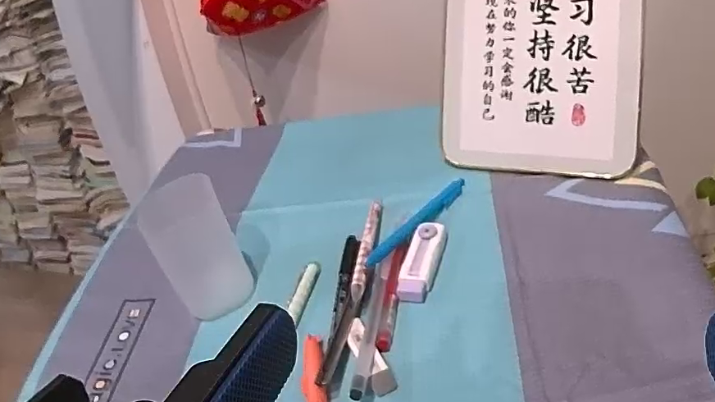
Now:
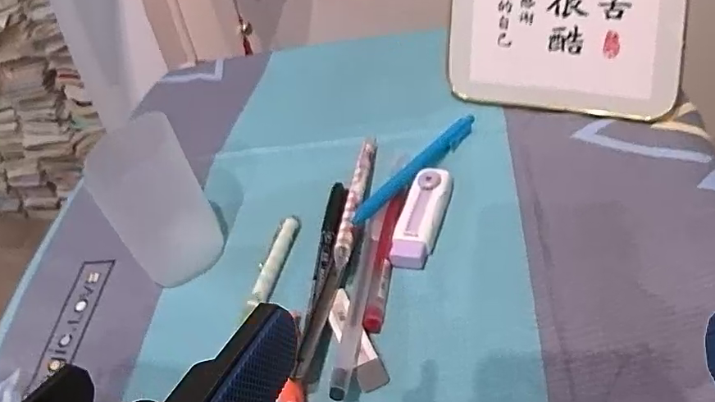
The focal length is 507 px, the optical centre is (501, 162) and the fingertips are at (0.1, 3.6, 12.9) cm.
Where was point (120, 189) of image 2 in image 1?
[164, 236]
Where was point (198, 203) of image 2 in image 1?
[231, 251]
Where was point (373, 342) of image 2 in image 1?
[384, 357]
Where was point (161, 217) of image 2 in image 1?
[199, 261]
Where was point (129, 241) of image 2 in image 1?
[175, 279]
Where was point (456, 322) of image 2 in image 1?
[451, 341]
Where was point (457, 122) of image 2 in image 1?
[450, 185]
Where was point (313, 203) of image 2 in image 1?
[331, 251]
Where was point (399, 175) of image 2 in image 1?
[402, 228]
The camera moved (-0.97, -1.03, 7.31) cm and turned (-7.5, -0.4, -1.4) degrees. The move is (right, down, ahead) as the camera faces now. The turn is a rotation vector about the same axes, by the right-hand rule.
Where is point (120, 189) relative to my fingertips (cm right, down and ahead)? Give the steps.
Match in image 1: (164, 236)
Lens distortion: too large to triangulate
Estimated depth ≈ 23.2 cm
Right of the camera ≈ -22.1 cm
Down from the camera ≈ 1.5 cm
Offset = (right, down, depth) - fingertips = (-22.1, 1.5, 23.2) - (0.1, 3.6, 12.9) = (-22.2, -2.1, 10.3) cm
Between the fingers? no
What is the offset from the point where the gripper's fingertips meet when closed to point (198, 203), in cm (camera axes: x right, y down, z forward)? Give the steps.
Match in image 1: (231, 251)
Lens distortion: too large to triangulate
Estimated depth ≈ 28.7 cm
Right of the camera ≈ -19.8 cm
Down from the camera ≈ 2.7 cm
Offset = (right, down, depth) - fingertips = (-19.8, 2.7, 28.7) - (0.1, 3.6, 12.9) = (-19.9, -0.9, 15.8) cm
Between the fingers? no
